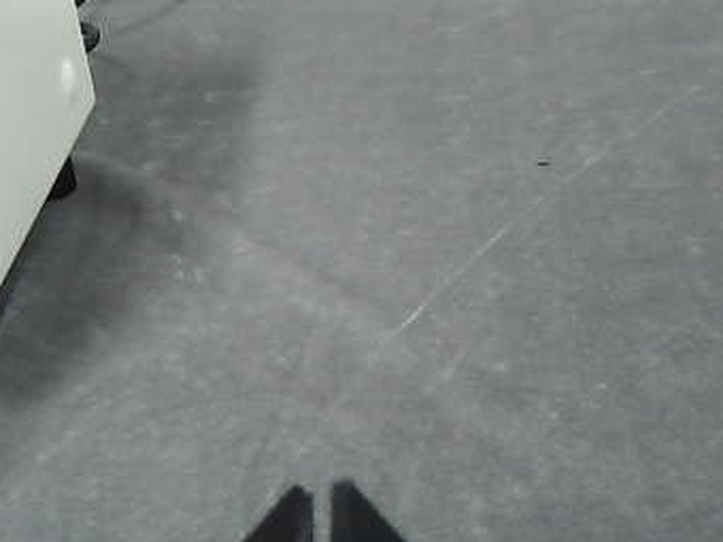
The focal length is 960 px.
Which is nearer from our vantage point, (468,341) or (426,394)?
(426,394)

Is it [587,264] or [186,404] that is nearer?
[186,404]

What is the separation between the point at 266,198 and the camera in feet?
1.419

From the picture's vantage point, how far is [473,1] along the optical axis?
0.646 m

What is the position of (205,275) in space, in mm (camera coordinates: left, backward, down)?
(63, -381, 2)

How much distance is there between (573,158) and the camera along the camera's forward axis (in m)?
0.453

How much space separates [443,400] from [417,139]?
196mm

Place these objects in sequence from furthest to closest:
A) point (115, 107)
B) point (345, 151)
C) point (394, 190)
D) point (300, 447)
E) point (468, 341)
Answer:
point (115, 107) → point (345, 151) → point (394, 190) → point (468, 341) → point (300, 447)

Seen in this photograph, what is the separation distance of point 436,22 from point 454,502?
1.338 ft

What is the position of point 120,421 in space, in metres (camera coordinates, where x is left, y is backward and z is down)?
(0.079, -0.310, 0.050)

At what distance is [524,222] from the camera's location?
0.406 meters

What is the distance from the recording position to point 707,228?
39.7 cm

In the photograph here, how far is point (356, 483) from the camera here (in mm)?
285

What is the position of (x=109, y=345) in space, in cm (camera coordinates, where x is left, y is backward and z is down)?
(9.2, -34.5, 2.7)

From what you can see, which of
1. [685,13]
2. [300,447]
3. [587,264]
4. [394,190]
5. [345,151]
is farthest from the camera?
[685,13]

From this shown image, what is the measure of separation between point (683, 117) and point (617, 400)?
222 millimetres

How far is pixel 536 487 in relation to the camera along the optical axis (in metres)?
0.281

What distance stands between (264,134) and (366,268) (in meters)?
0.137

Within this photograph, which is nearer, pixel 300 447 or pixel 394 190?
pixel 300 447

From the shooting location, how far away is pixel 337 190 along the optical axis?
0.436m

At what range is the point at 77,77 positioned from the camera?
0.432 metres

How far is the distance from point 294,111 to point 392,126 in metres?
0.056

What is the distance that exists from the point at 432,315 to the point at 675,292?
0.295 feet
